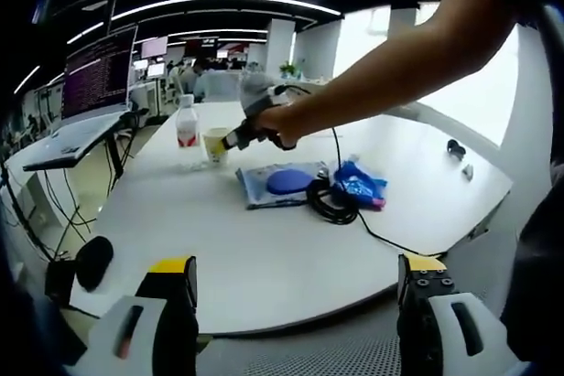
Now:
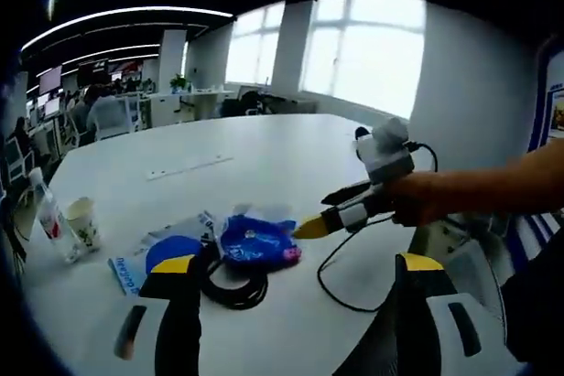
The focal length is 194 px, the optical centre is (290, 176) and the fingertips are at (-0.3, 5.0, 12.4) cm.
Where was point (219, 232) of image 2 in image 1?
[333, 171]
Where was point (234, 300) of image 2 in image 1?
[334, 216]
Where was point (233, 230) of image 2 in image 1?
[343, 171]
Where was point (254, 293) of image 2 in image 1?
[349, 215]
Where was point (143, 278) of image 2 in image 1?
[263, 188]
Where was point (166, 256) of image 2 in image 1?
[286, 179]
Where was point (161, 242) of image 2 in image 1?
[283, 171]
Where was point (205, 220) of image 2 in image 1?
[321, 166]
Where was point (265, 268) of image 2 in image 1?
[358, 205]
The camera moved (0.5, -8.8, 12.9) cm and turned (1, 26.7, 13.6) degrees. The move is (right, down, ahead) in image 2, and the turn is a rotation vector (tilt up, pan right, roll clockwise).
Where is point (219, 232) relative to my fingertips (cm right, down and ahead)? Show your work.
Match in image 1: (333, 171)
Lens distortion: too large to triangulate
Estimated depth ~ 26.5 cm
Right of the camera ~ -10.5 cm
Down from the camera ~ 8.3 cm
From the fingertips = (right, down, depth) - fingertips = (-10.5, 8.3, 26.5) - (-0.3, 5.0, 12.4) = (-10.2, 3.3, 14.1) cm
Between the fingers? no
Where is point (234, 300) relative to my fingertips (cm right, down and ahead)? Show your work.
Match in image 1: (334, 216)
Lens distortion: too large to triangulate
Estimated depth ~ 21.4 cm
Right of the camera ~ -7.5 cm
Down from the camera ~ 16.7 cm
From the fingertips = (right, down, depth) - fingertips = (-7.5, 16.7, 21.4) - (-0.3, 5.0, 12.4) = (-7.2, 11.7, 9.0) cm
Between the fingers? no
